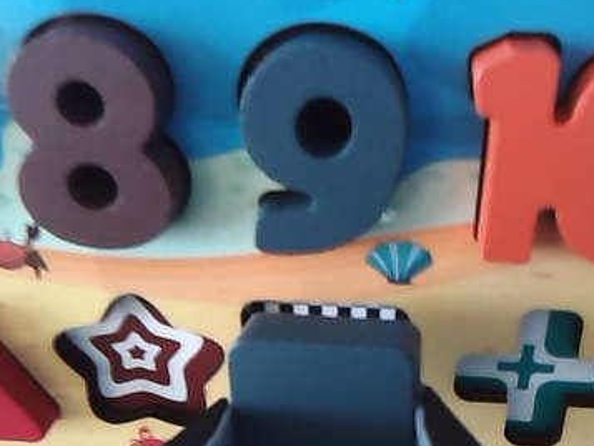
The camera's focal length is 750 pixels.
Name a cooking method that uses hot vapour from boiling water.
Steaming
How far does the camera sit from the surface at (516, 109), in cm?
I'd say 12.0 cm.
Where along the depth axis is the surface at (378, 423), counting from the camera, in cm?
Estimated at 11.5 cm.
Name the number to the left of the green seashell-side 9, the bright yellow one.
It's an 8, but it's purplish-brown, and the 9 is dark blue.
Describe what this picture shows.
A close-up of a beach-themed puzzle board with chunky number pieces along the top, a star and a cross-shaped piece below, and a dark blue block at the bottom centre.
Pick the nearer of the surface at (578, 317) and the cube at (323, 400).
The cube at (323, 400), I think.
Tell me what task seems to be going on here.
Fitting shapes into a puzzle board
Who's farther from the camera here, the surface at (95, 360) or the surface at (445, 436)?
That's the surface at (95, 360).
